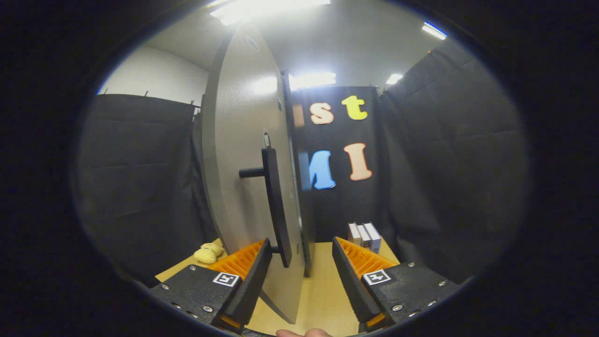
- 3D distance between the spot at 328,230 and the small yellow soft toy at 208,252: 0.85 metres.
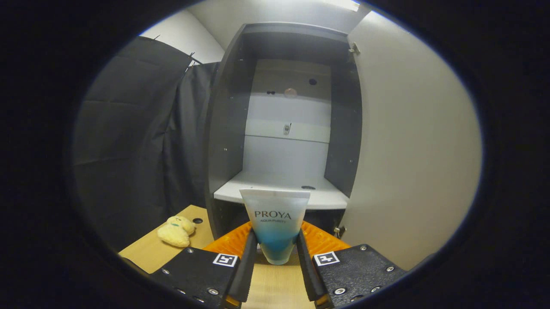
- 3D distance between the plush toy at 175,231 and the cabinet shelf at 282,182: 0.48 metres.
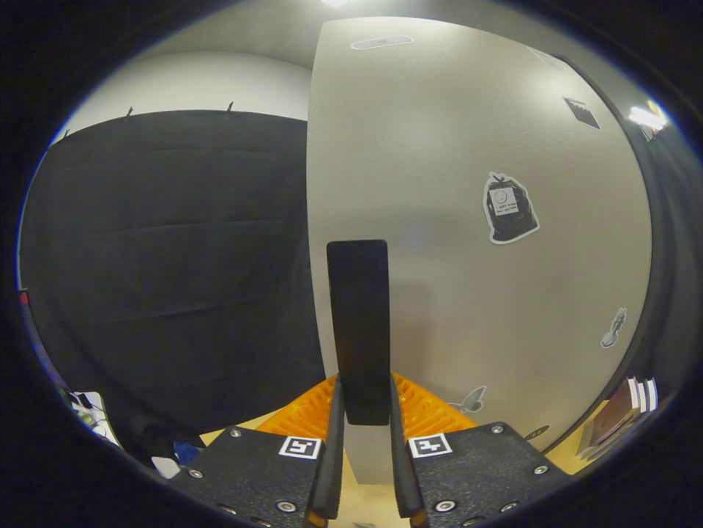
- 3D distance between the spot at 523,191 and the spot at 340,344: 0.16 metres.
